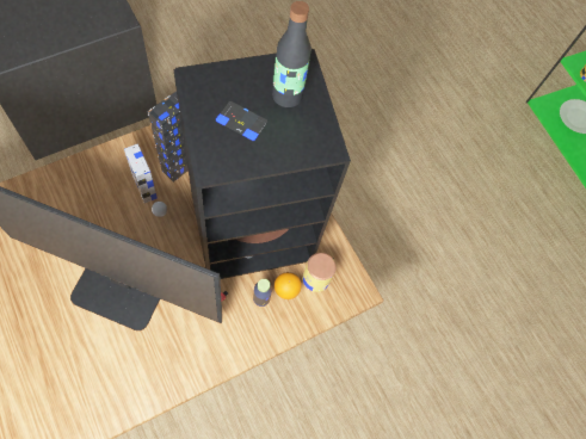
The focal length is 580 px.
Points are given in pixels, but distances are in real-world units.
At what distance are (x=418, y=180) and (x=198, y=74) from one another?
1.64 m

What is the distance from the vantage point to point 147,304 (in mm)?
1484

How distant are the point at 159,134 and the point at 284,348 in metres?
0.63

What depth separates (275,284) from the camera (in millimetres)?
1505

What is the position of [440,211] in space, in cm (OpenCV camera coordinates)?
(64.0, -3.4, 253.2)

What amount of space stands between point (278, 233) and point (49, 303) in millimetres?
625

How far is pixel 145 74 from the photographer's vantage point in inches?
91.34

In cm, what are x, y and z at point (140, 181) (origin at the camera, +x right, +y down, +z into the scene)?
(-40.1, -9.9, 149.6)

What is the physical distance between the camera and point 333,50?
9.320 feet

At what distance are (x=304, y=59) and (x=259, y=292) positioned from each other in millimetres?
644

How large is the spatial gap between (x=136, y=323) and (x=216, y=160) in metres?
0.61

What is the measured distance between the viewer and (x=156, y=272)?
1.20m

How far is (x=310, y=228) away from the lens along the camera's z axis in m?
1.47

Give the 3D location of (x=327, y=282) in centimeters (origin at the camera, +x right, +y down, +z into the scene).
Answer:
(8.9, 16.1, 148.6)

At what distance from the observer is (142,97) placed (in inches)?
95.92

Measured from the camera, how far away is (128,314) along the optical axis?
57.84 inches

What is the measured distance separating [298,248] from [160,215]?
39.2 cm

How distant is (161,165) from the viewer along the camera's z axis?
1616mm
